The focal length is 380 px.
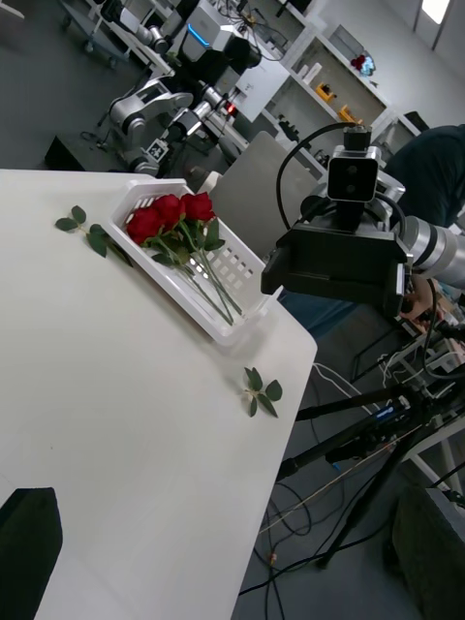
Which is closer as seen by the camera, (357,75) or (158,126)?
(158,126)

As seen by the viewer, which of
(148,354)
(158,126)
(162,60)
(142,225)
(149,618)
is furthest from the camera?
(162,60)

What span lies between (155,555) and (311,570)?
1.57 metres

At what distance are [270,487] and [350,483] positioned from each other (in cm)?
190.2

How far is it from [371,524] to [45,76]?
404.8 centimetres

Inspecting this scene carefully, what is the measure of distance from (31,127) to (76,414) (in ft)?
8.56

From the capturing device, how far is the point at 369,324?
4805 millimetres

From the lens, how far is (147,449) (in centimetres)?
49.6

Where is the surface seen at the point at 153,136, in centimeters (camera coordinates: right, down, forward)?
(-43.4, -98.5, 213.4)

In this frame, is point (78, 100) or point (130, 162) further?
point (78, 100)

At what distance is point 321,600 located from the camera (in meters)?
1.57

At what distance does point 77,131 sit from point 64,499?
10.046 ft

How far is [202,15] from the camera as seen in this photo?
1.88m

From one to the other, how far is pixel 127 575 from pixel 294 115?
5.80m

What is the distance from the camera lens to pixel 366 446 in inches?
48.35

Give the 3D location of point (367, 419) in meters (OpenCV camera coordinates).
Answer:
(0.453, 0.363, 1.250)

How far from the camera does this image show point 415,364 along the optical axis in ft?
13.74

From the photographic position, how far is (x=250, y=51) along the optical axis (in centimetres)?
189.8

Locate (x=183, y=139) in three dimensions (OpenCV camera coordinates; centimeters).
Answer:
(-24.8, -91.1, 200.9)

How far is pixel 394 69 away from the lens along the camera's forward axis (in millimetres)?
4754

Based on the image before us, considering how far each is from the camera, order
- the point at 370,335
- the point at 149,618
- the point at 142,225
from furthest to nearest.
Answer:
the point at 370,335, the point at 142,225, the point at 149,618

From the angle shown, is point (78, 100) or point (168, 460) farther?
point (78, 100)

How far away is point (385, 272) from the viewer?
13.52 inches
